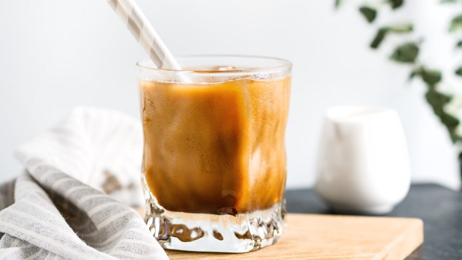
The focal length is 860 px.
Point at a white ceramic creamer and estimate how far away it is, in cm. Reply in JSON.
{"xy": [362, 160], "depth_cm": 58.5}
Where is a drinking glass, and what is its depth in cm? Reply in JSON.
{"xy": [215, 151], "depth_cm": 45.4}
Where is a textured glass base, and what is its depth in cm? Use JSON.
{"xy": [215, 230], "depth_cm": 46.0}
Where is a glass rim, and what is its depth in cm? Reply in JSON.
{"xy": [237, 71], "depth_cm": 44.6}
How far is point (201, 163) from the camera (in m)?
0.454
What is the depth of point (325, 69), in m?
0.744
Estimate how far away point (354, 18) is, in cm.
74.4
